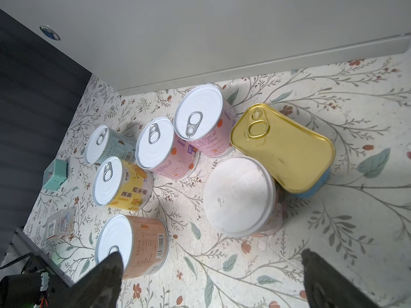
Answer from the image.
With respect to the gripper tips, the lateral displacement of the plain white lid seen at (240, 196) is 24 millimetres right.
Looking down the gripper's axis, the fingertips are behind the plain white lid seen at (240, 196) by 61 millimetres.
